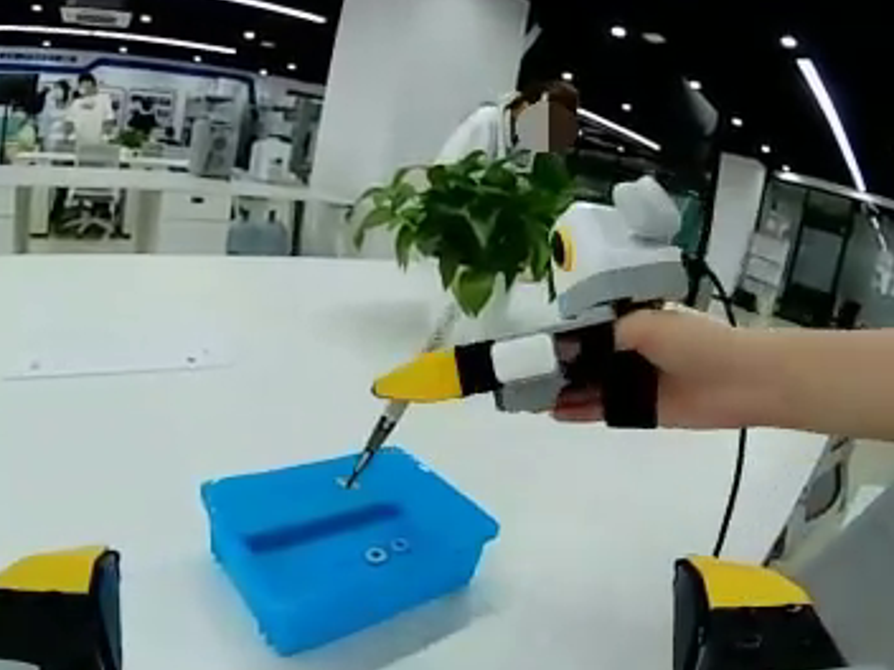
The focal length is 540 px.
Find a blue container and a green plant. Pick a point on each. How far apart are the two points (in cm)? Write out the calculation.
Blue container: pixel (326, 557), depth ≈ 34.5 cm
Green plant: pixel (478, 214), depth ≈ 76.6 cm
Gap across the image ≈ 34.6 cm
Depth gap = 76.6 - 34.5 = 42.1 cm
Straight-line distance = sqrt(gap across the image^2 + depth gap^2) = sqrt(34.6^2 + 42.1^2) = 54.5 cm
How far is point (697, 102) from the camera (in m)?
1.858
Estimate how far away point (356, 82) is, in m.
3.285
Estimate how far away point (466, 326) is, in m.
0.944
